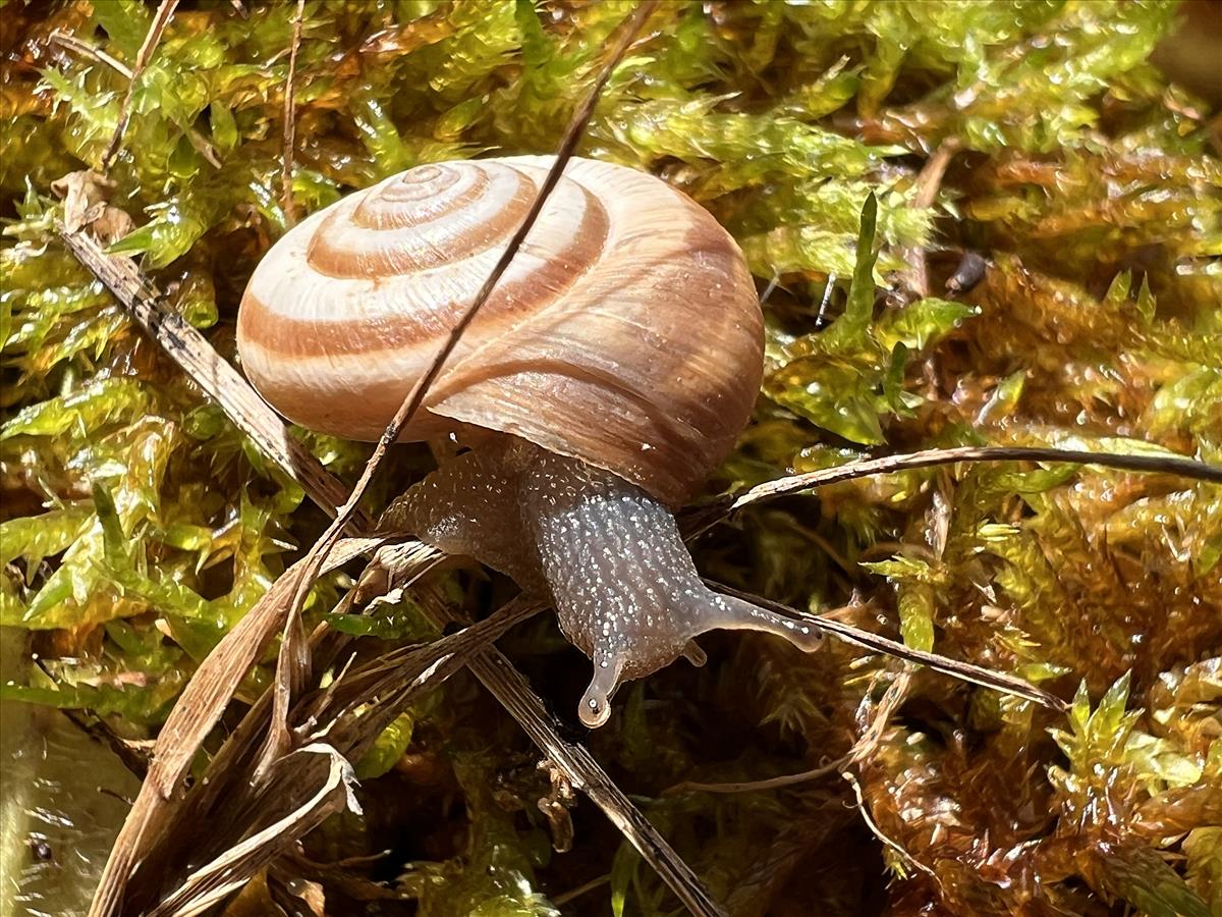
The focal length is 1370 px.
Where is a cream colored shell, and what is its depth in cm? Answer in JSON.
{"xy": [545, 332], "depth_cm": 3.6}
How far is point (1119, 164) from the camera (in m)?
0.04
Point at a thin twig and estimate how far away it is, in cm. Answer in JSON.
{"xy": [910, 653], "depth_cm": 3.7}
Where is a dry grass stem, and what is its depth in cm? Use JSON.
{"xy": [881, 833], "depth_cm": 3.8}
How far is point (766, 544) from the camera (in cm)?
4.2
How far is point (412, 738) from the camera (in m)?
0.04
